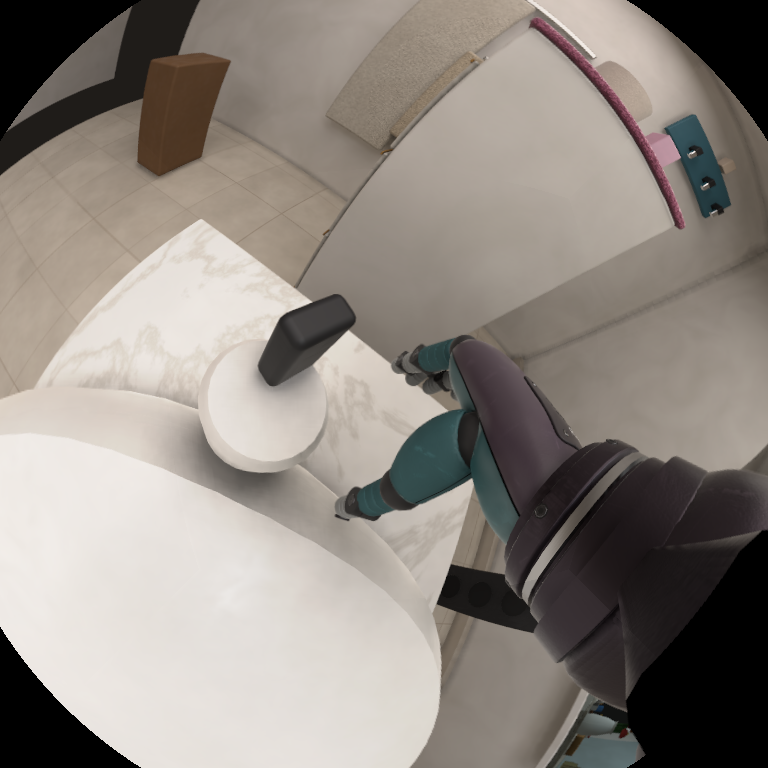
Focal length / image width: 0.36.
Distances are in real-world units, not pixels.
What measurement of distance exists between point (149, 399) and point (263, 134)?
231.8 cm

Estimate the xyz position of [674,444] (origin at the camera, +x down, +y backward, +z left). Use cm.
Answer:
(31.0, -80.6, -148.8)

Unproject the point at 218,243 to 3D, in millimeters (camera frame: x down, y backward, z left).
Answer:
(-196, -299, 231)

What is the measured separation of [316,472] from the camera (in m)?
0.30

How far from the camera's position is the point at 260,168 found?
1315 mm

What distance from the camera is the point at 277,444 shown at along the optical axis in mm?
117

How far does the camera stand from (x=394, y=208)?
1.694 ft

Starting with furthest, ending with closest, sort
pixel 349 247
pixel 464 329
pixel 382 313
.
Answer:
pixel 382 313 → pixel 464 329 → pixel 349 247

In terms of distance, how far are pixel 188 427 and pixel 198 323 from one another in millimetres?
175

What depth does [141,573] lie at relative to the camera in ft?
0.27

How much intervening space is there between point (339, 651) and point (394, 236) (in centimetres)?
69.8

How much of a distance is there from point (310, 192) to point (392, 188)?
1449 millimetres

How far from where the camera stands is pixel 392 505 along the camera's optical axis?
0.385 feet

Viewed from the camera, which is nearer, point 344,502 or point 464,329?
point 344,502

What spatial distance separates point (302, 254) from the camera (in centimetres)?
132.2

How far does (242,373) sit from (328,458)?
0.22 m

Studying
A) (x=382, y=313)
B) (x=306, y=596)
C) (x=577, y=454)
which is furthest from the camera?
(x=382, y=313)

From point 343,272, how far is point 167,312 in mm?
541

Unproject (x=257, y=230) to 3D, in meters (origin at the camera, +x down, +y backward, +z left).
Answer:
(-0.820, -1.197, 0.676)

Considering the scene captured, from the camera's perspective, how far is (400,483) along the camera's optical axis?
0.11m

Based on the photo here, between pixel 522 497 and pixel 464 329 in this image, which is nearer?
pixel 522 497

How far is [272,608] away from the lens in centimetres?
11.6
